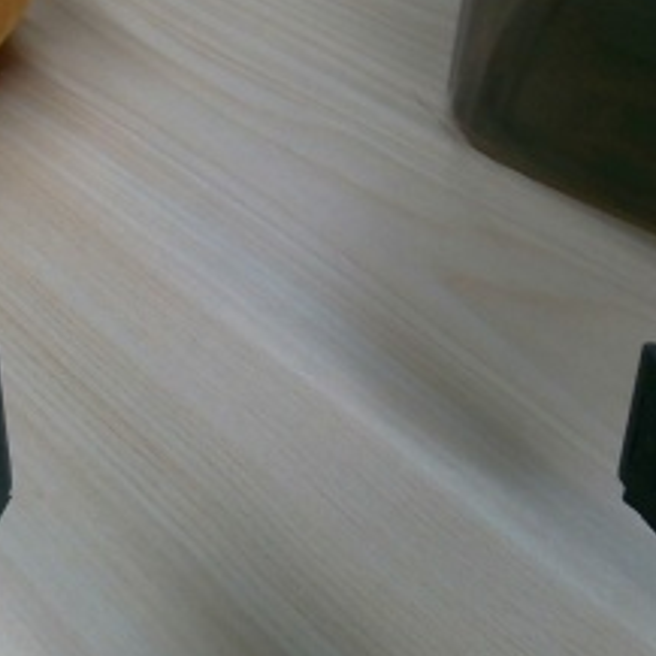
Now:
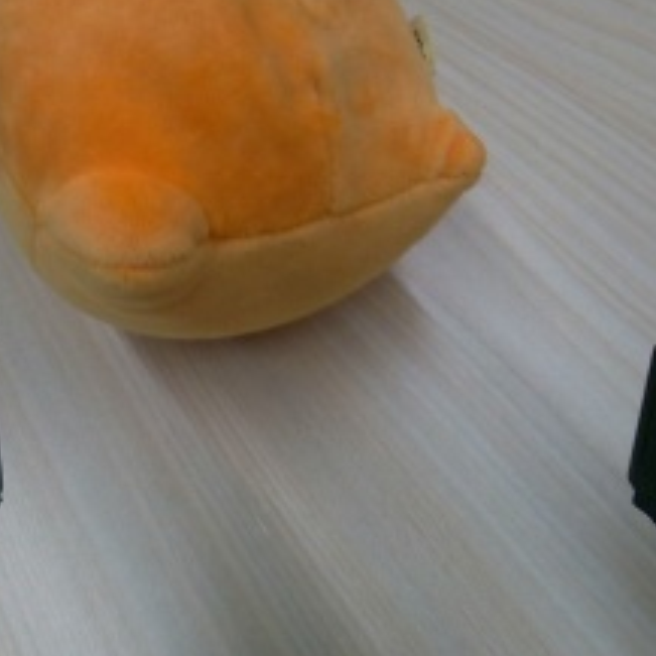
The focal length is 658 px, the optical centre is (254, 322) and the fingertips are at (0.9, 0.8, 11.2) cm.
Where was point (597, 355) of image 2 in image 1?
[232, 112]
